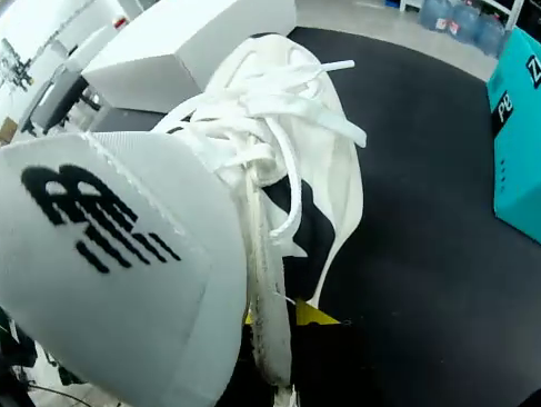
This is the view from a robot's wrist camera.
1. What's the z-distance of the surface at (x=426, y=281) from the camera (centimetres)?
19.7cm.
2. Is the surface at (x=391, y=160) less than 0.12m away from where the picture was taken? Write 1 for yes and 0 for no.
0
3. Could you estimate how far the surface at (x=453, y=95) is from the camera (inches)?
10.4in.
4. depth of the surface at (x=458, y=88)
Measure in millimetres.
266mm.
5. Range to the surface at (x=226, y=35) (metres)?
0.258m.
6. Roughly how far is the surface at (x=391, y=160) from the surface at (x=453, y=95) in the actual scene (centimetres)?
19.5cm.
